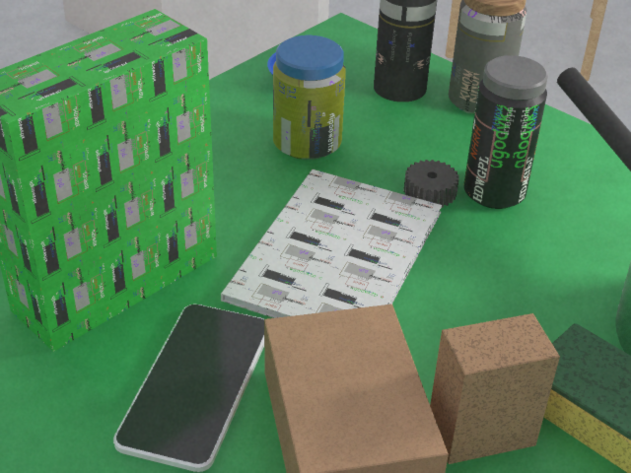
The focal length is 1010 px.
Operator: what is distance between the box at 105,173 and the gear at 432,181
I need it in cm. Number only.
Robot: 34.4
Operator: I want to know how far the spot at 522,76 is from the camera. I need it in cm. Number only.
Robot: 89.6
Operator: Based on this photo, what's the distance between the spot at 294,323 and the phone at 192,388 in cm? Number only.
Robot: 9.6
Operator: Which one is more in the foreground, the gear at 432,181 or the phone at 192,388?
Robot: phone
